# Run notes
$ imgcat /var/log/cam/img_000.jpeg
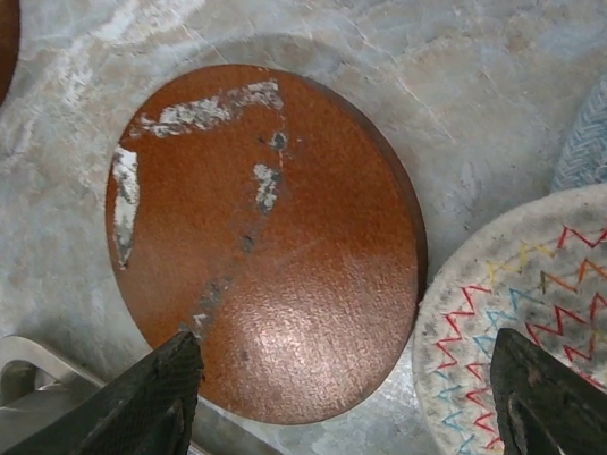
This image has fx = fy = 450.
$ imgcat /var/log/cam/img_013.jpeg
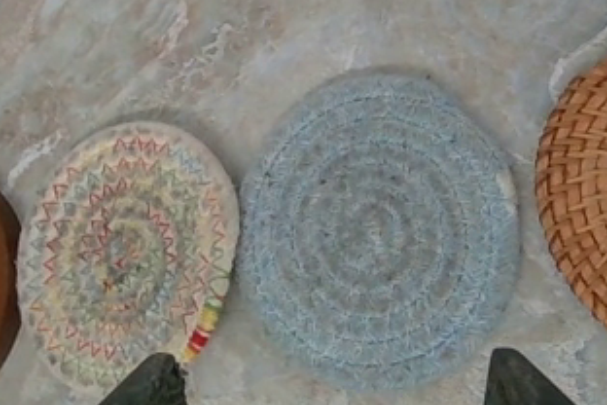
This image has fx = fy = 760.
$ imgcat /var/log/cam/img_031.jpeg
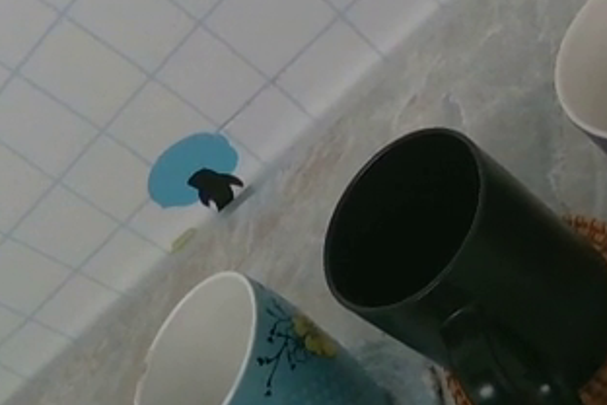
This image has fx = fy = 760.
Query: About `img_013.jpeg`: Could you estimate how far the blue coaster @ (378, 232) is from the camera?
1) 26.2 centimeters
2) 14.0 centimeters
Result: 1)
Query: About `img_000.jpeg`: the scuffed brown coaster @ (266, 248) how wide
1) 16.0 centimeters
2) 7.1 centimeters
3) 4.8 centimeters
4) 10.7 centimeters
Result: 4)
